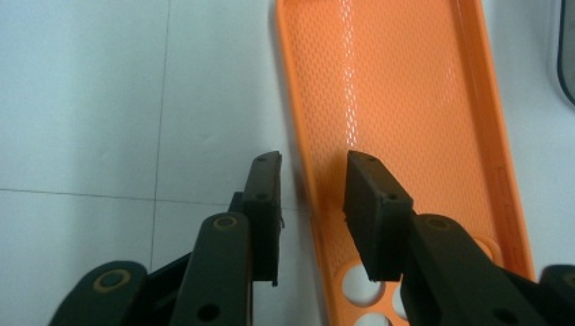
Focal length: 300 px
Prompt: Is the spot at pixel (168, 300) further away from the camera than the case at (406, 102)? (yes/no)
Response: no

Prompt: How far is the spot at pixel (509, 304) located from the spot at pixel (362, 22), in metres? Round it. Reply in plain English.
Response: Around 0.10 meters.

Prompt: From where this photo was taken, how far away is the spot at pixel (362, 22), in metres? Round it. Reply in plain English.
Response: Approximately 0.12 meters.

